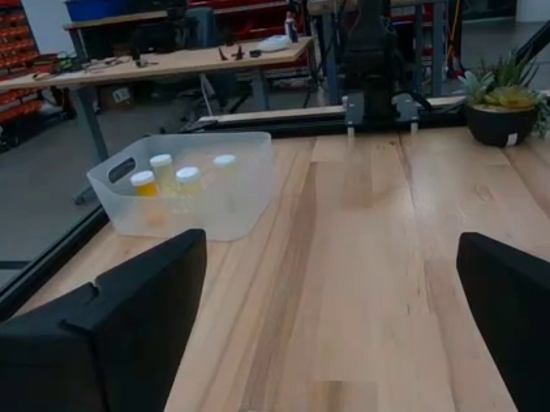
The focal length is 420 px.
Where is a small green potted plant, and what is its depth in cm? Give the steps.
Pixel: (510, 111)
Edges: (492, 64), (522, 140)
Apparent size = sqrt((522 - 492)^2 + (140 - 64)^2) = 82 px
Real size ≈ 12.3 cm
Distance from the camera = focal length * real size / apparent size = 420 * 12.3 / 82 = 63.0 cm
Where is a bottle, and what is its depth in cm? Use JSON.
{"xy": [162, 162], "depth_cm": 52.6}
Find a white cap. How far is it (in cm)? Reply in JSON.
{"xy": [188, 175], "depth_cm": 48.4}
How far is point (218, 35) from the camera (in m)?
3.222
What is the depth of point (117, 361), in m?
0.064
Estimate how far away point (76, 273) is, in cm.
45.5
